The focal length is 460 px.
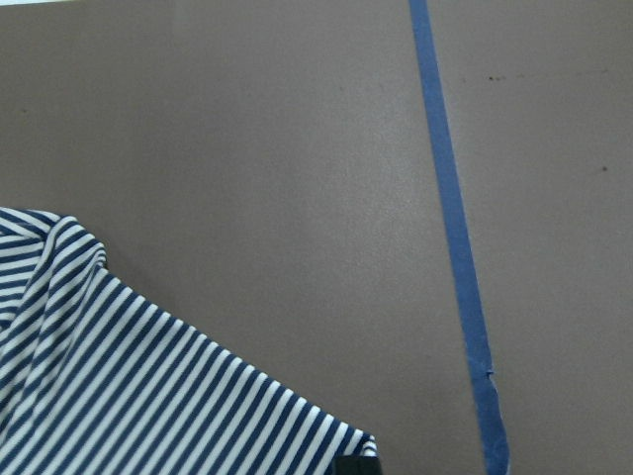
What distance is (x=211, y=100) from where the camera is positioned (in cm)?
24.3

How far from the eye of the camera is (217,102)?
0.242 metres

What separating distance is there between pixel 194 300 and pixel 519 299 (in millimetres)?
142

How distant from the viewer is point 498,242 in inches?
8.20

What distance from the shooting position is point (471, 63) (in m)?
0.247

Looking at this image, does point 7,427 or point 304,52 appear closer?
point 7,427

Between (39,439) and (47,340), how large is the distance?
1.48 inches

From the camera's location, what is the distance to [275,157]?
0.749 feet

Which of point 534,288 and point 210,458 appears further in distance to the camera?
point 534,288

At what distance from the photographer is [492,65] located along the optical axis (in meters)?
0.246

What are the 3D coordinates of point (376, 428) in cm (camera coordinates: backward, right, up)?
(-18.0, 2.3, -7.6)

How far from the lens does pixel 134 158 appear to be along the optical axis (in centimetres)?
23.0

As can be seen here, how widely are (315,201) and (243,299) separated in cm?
5.7

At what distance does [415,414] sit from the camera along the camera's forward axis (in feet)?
0.597

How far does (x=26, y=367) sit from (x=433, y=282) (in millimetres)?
174

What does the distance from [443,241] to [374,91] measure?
90mm

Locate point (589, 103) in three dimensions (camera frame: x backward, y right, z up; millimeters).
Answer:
(-236, 141, 69)

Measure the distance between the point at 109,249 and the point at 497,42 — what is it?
230 millimetres

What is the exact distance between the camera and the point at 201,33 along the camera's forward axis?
26.0 centimetres

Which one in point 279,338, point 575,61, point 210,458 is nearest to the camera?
point 210,458

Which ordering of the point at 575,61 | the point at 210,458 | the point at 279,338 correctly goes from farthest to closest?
the point at 575,61 → the point at 279,338 → the point at 210,458

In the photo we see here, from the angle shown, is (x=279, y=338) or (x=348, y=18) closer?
(x=279, y=338)

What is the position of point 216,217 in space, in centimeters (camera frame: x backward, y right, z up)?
(-21.7, -4.8, 0.9)
